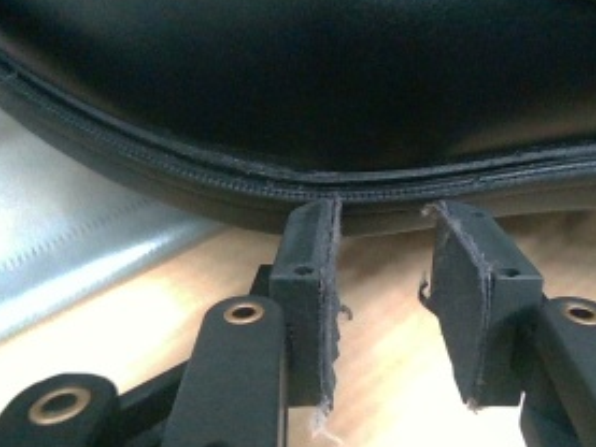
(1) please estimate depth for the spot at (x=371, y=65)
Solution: 10.9 cm.
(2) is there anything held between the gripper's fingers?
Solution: no, nothing
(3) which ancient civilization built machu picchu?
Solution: the inca
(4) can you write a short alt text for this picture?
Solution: an open black gripper in front of a shiny dark object with a ridged seam, on a pale wood-look surface.
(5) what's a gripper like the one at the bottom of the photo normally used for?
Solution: it's used for grasping and moving objects.
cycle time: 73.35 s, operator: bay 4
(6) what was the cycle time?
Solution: 73.35 s
